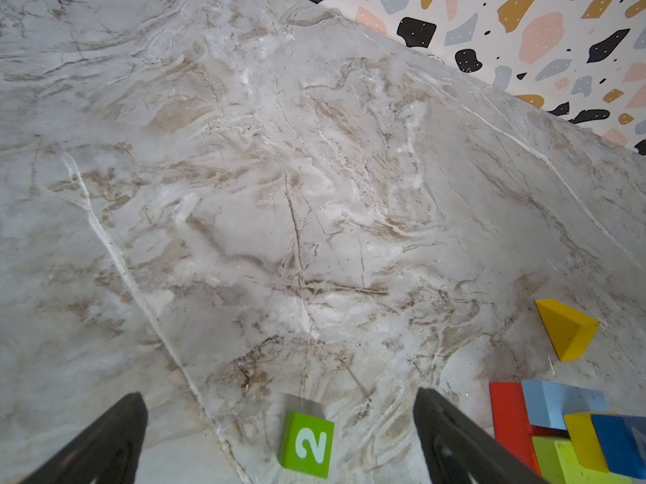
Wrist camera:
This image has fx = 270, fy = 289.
how much left or right till im lined up with the yellow wedge at (567, 329)
A: left 27.6cm B: right 27.6cm
Answer: B
How far must the end effector move forward until its tips are level with the yellow wedge at (567, 329)?
A: 7.9cm B: 14.0cm C: 4.4cm
Answer: B
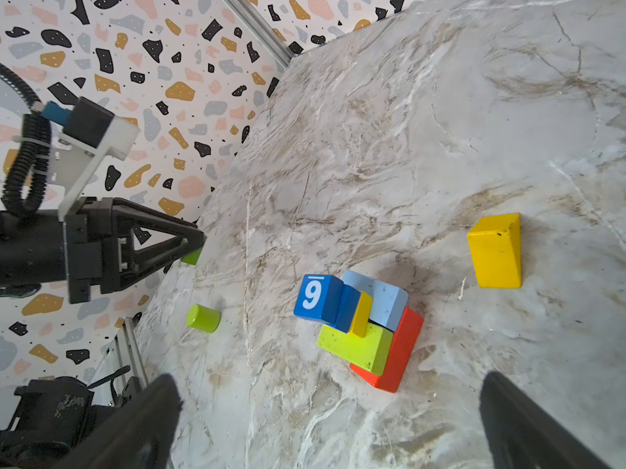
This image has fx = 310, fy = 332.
how much left or right till im lined up with the light blue slab at (386, 301)
A: left 4.5cm B: right 4.5cm
Answer: B
How far must the end effector move forward until its tips are level with the light blue slab at (386, 301)?
A: 20.8cm B: 11.9cm
Answer: B
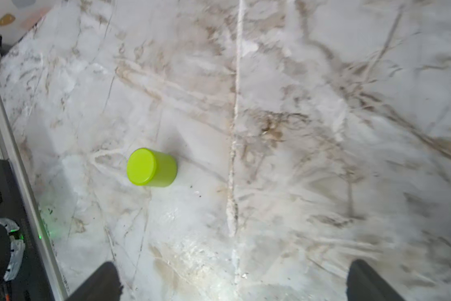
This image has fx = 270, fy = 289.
how much left or right till im lined up with the lime cylinder
A: left 6.6cm B: right 6.6cm
Answer: A
How far must the end effector move forward until its tips are level with the lime cylinder?
A: 12.6cm B: 27.3cm
Answer: A
